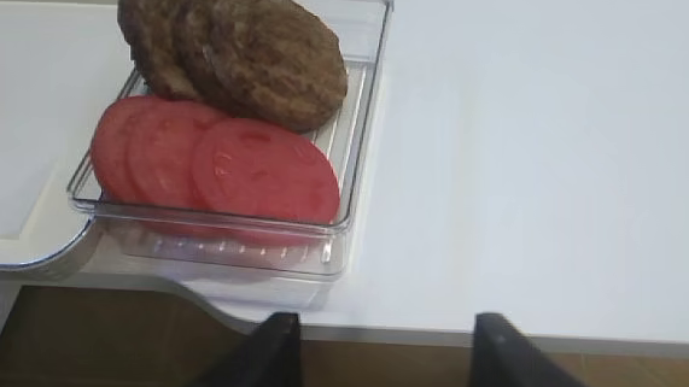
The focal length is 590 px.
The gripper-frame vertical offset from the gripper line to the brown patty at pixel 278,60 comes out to 0.036 m up.
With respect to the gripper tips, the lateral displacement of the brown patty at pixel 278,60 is 0.063 m to the left.
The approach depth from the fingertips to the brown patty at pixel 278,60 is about 0.256 m.
